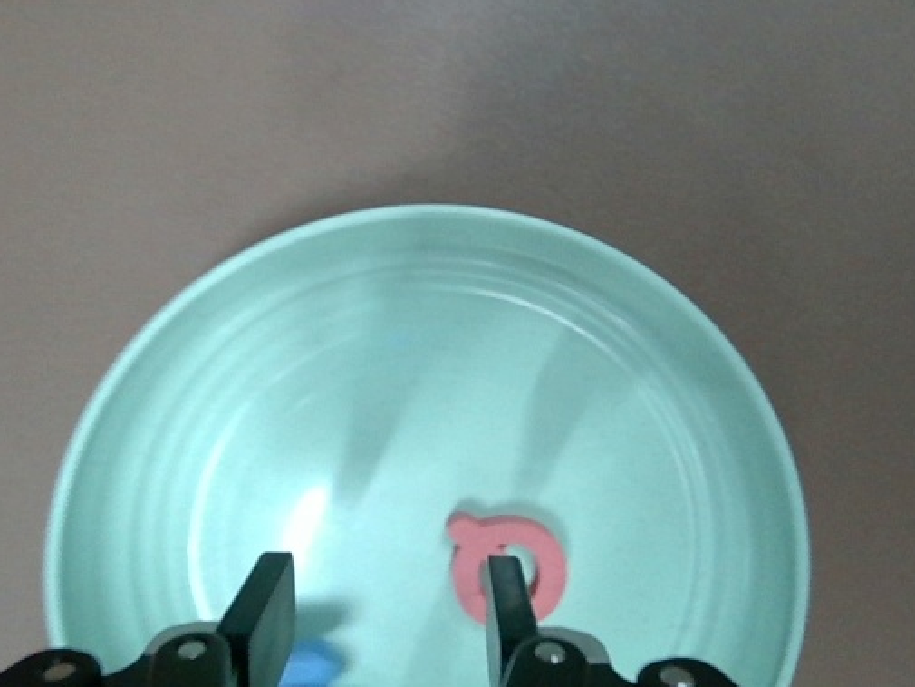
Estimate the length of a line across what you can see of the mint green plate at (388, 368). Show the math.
Actual span ≈ 19.2 cm
Opposite edges: (57, 490), (799, 490)
Span in pixels = 799 - 57 = 742 px
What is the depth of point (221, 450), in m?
0.202
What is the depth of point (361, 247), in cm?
18.2
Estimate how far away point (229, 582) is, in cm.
20.6
